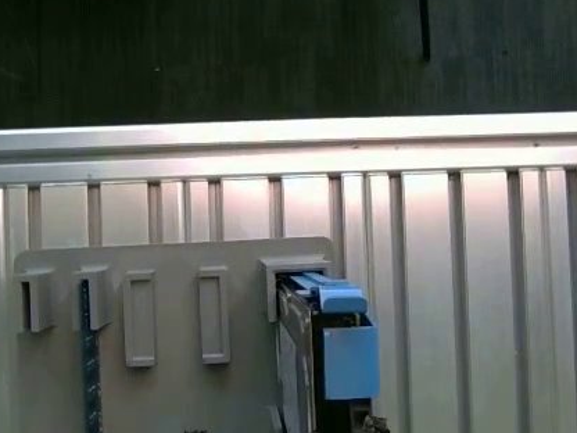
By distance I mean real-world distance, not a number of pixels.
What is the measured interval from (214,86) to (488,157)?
88.2 centimetres

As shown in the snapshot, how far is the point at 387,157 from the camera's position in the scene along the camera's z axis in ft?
1.217

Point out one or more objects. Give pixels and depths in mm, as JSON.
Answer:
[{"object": "narrow blue strip", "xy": [90, 355], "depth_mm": 325}]

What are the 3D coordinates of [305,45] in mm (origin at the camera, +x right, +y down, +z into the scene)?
(36, -371, 1202)

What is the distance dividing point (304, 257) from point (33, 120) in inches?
38.53

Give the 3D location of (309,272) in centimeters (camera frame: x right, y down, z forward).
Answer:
(1.2, 3.3, 32.3)

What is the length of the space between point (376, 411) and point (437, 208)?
13.9 cm

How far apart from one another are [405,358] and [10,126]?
105.1 centimetres

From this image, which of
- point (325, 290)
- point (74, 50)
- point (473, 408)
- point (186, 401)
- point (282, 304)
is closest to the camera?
point (325, 290)

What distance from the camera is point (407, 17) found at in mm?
1232

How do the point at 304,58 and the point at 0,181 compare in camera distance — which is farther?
the point at 304,58

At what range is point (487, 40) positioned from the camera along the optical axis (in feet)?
4.121

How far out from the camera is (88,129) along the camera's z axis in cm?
35.1

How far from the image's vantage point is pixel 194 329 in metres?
0.344

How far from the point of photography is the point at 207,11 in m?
1.181

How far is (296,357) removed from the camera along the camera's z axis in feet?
0.820

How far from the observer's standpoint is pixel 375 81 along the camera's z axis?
3.986 ft

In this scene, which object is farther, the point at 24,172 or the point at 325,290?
the point at 24,172
